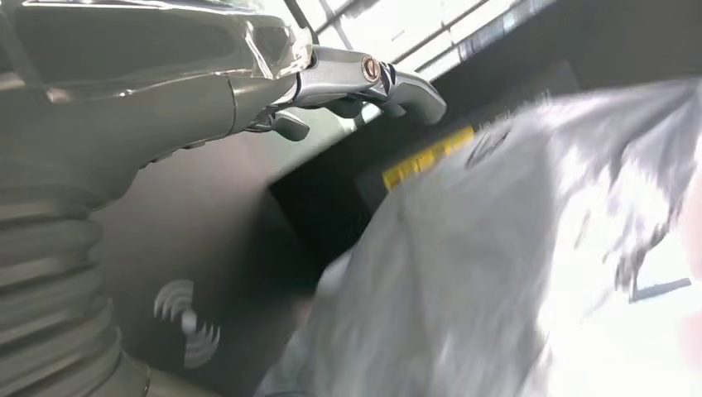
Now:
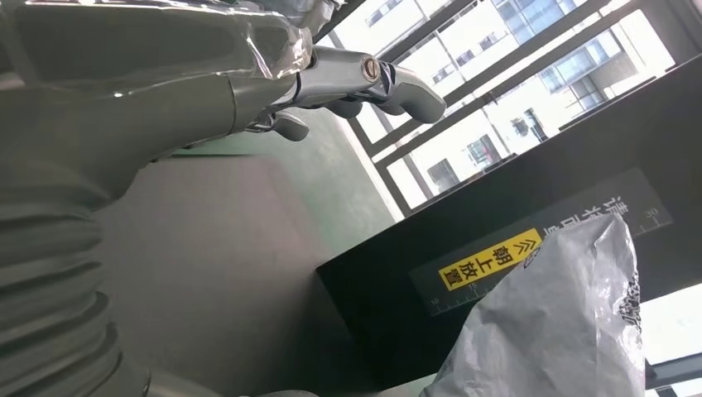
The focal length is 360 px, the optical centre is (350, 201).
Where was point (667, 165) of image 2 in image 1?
[594, 55]
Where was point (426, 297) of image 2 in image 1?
[370, 200]
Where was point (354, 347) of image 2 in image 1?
[304, 255]
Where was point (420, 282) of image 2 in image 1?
[364, 186]
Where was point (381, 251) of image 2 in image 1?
[327, 158]
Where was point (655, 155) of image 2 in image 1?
[583, 45]
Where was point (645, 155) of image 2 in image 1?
[574, 46]
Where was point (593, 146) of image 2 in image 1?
[528, 39]
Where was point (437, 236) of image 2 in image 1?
[380, 139]
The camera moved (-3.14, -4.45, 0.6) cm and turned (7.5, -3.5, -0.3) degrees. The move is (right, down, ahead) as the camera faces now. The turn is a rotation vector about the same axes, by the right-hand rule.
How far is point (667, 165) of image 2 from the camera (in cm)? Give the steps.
In image 1: (594, 55)
Lens distortion: small
With the camera's turn undone = (594, 55) rotated by (-7.5, 3.5, 0.3) degrees = (616, 104)
Disparity in y = 104 − 165 = -61 px
Pixels from centre = 104 − 201 = -97 px
Depth = (focal length × move down − pixels from centre × move ahead) / disparity = (360 × (-4.45) − (-97) × 0.6) / (-61) = (-1602 − (-58.2)) / (-61) = -1543.8 / (-61) = 25.3 cm
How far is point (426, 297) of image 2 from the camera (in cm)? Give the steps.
In image 1: (370, 200)
Lens distortion: small
With the camera's turn undone = (370, 200) rotated by (-7.5, 3.5, 0.3) degrees = (392, 248)
Disparity in y = 248 − 297 = -49 px
Pixels from centre = 248 − 201 = 47 px
Depth = (focal length × move down − pixels from centre × move ahead) / disparity = (360 × (-4.45) − 47 × 0.6) / (-49) = (-1602 − 28.2) / (-49) = -1630.2 / (-49) = 33.3 cm
